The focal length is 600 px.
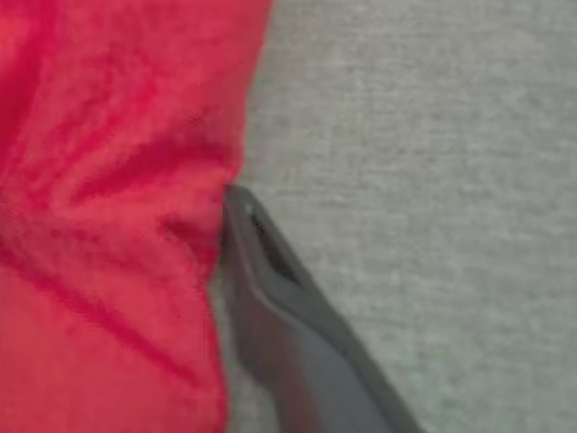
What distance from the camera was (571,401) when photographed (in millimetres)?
93

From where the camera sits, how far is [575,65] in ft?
0.389

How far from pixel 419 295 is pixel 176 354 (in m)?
0.037

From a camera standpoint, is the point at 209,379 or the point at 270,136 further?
the point at 270,136

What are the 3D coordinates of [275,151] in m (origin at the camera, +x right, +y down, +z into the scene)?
(-0.002, -0.011, 0.105)

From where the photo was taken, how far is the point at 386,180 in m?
0.105

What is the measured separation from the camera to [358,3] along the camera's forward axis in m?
0.123

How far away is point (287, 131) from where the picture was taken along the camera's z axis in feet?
0.352

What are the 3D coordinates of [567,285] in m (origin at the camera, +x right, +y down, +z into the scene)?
(0.038, 0.009, 0.100)

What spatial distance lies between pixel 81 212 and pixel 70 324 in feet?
0.056

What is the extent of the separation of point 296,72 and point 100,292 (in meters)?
0.055

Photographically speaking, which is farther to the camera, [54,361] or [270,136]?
[270,136]

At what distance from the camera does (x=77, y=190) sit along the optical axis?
89 mm

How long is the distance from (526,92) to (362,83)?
0.026 metres

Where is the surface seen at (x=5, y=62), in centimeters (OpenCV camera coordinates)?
(-4.7, -2.6, 9.2)

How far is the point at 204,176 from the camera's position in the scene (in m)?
0.098

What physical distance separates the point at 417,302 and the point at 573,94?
0.048 metres

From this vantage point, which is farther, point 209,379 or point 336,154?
point 336,154

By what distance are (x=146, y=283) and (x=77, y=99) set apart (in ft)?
0.104

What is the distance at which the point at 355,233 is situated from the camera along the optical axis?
0.100 metres

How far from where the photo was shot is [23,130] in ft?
0.306
